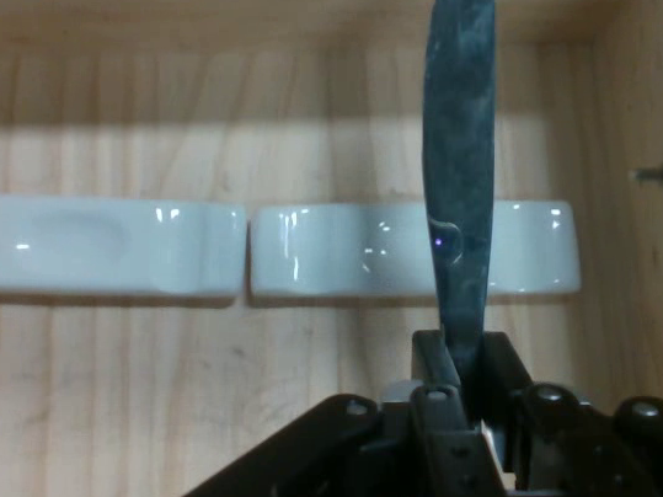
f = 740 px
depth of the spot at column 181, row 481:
25.1 cm
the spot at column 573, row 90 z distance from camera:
28.6 cm
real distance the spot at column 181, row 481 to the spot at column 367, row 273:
9.3 cm
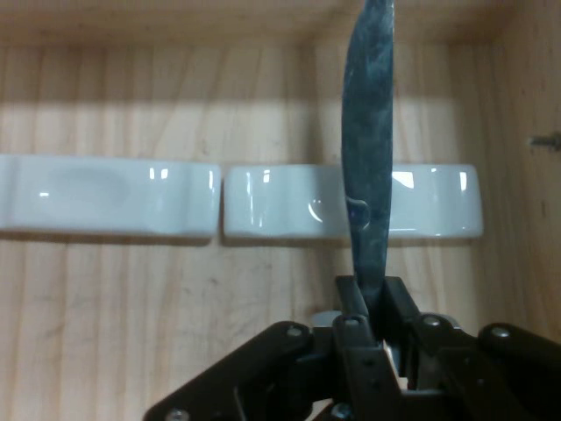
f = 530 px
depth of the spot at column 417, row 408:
10.2 cm
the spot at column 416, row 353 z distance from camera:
13.4 cm
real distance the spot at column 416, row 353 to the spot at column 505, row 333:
2.2 cm
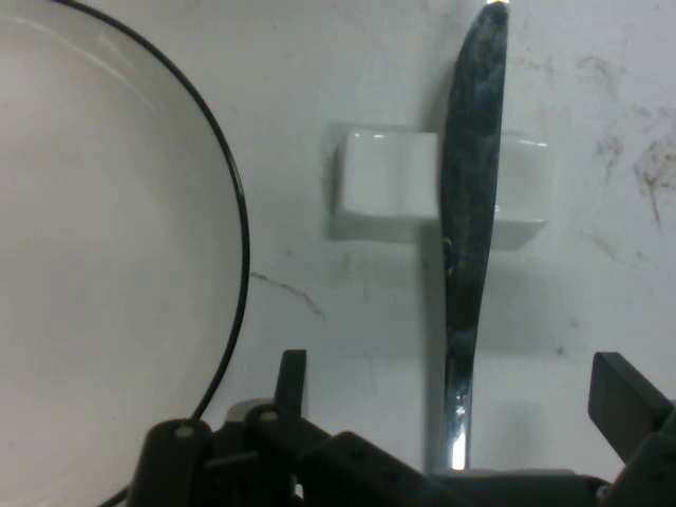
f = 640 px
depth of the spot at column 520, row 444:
22.1 cm
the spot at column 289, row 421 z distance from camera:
12.5 cm
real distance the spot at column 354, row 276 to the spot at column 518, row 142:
7.2 cm
